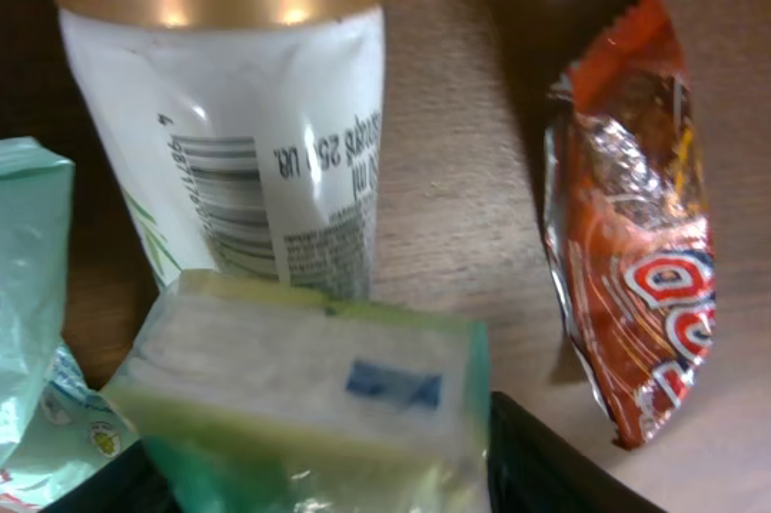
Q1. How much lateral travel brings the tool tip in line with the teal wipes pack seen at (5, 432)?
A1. Left by 7.0 cm.

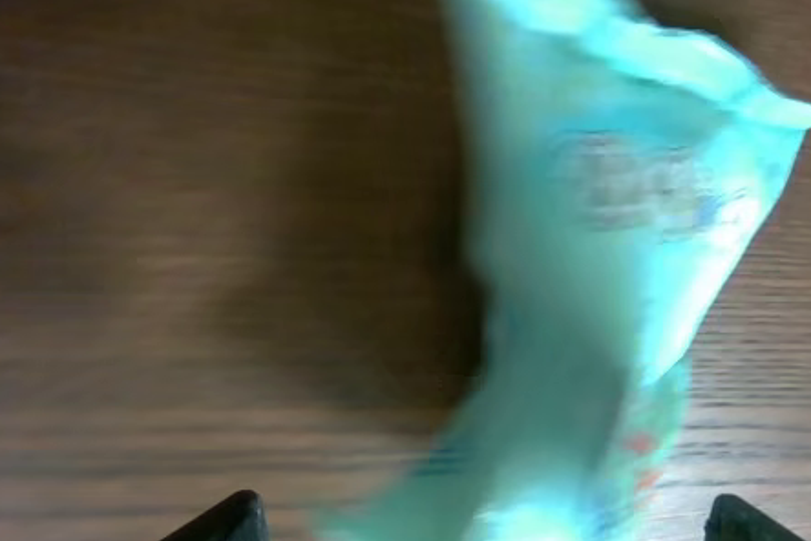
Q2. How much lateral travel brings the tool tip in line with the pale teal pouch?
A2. Right by 2.6 cm.

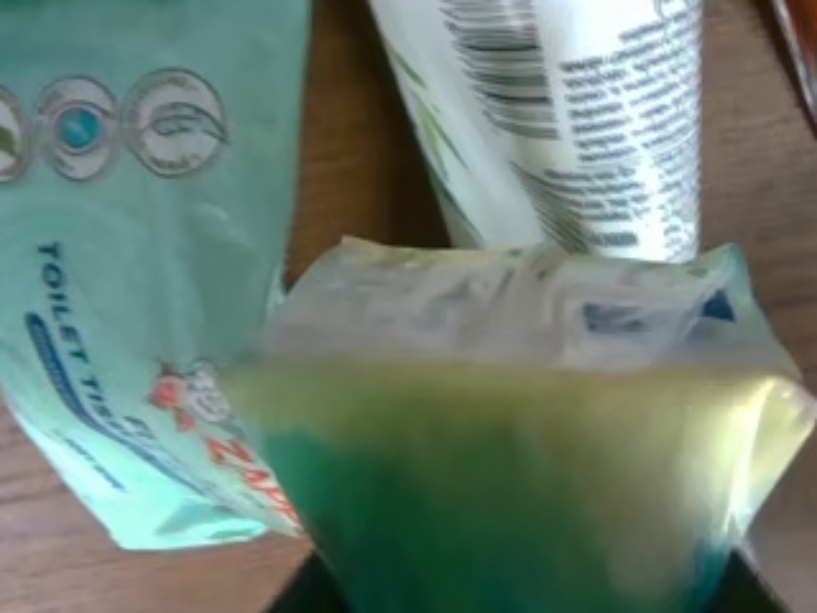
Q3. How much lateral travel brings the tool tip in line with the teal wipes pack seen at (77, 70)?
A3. Left by 6.2 cm.

